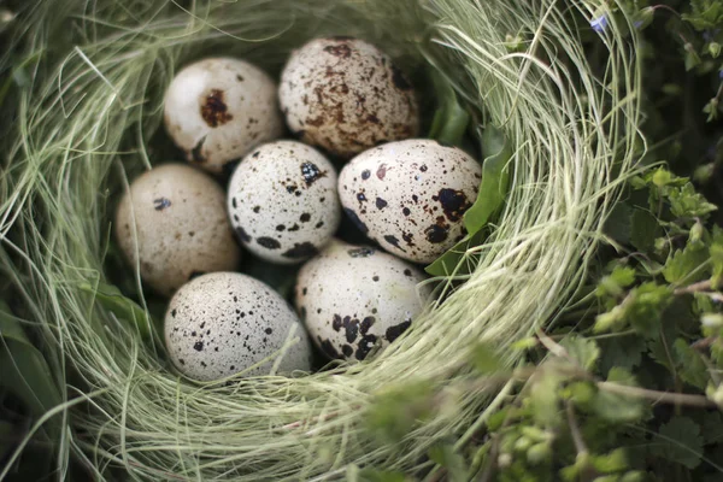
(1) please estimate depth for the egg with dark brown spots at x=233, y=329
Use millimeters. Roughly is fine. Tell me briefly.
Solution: About 228 mm from the camera.
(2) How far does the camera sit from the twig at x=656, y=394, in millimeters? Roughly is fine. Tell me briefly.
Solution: About 190 mm.
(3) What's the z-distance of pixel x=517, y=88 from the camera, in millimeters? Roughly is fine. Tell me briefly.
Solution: Roughly 226 mm.
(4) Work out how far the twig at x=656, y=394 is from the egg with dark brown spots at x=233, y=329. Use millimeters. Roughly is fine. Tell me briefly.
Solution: Best guess: 95 mm.
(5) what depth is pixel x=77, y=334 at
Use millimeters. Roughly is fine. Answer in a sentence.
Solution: It's 239 mm away.
